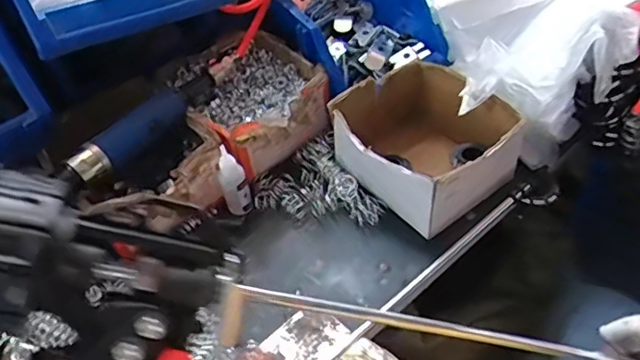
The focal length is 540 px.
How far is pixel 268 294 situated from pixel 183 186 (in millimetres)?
246

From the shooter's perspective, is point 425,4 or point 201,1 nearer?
point 201,1

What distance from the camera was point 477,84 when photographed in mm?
520

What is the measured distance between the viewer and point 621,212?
65.9 centimetres

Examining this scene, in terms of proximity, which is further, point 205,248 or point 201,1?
point 201,1

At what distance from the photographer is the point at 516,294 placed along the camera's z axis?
721mm

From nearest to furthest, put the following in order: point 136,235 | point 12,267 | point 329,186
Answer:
1. point 12,267
2. point 136,235
3. point 329,186

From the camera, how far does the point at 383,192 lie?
0.511 metres

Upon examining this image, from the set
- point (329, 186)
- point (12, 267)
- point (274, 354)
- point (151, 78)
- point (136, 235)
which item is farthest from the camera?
point (151, 78)

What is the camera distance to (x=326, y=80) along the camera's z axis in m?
0.567

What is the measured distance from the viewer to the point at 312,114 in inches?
21.95

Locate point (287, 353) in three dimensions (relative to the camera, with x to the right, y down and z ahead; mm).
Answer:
(-26, 139, 433)

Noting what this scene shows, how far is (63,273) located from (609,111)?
0.537 meters

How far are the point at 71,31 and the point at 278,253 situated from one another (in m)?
0.269

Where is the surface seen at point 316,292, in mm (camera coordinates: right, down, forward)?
(-3, 100, 478)

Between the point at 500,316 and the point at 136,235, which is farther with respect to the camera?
the point at 500,316

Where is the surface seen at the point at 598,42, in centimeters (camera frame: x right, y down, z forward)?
(24.1, -11.8, 46.4)

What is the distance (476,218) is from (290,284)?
7.31 inches

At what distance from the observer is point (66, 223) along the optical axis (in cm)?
23.3

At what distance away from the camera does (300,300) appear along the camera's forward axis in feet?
0.944

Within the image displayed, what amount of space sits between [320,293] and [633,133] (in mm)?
347

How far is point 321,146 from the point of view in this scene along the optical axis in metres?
0.558

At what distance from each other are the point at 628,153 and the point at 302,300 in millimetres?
429
